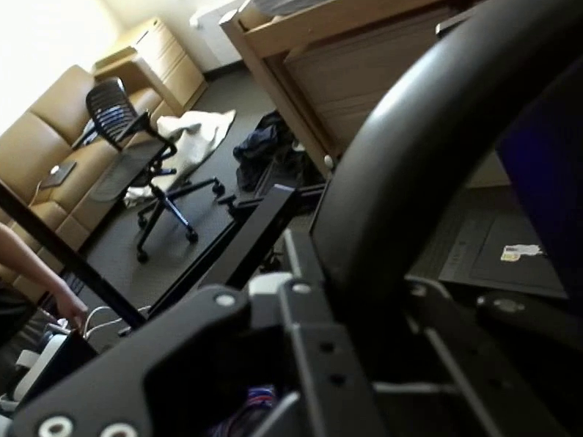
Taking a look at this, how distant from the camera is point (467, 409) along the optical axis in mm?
94

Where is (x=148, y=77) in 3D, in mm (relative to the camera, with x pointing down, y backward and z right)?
(-1191, -4414, -1206)

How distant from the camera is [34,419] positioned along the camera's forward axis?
8.2cm

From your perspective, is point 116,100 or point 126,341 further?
point 116,100

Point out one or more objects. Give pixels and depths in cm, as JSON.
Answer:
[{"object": "headphones", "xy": [412, 130], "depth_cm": 12.0}]

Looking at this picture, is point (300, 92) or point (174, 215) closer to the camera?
point (300, 92)

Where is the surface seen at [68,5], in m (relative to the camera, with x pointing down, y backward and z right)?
(-1.819, -4.386, -1.898)

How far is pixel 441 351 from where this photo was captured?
0.108m

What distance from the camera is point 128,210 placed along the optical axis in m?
4.025

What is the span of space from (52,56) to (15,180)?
110.8cm

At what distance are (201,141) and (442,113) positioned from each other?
3.997 metres

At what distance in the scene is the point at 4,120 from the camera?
3976 mm

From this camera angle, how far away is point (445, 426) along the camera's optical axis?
0.301 feet

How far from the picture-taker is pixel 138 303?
302.3cm

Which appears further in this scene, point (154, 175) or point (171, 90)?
point (171, 90)

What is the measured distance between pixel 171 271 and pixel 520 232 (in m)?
2.135

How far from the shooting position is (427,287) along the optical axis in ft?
0.453

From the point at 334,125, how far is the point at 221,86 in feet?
10.102
